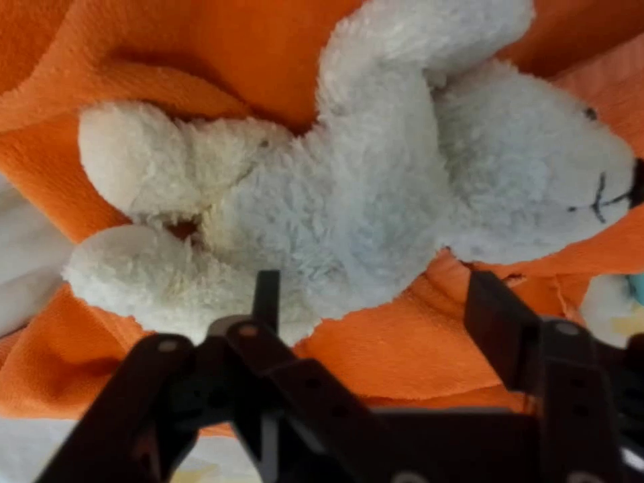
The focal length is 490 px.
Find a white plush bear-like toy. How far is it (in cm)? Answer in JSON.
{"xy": [451, 156], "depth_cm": 16.8}
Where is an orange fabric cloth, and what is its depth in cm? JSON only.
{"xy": [210, 58], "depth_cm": 19.4}
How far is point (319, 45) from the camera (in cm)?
19.9
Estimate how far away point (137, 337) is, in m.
0.255
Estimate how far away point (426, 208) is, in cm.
16.3
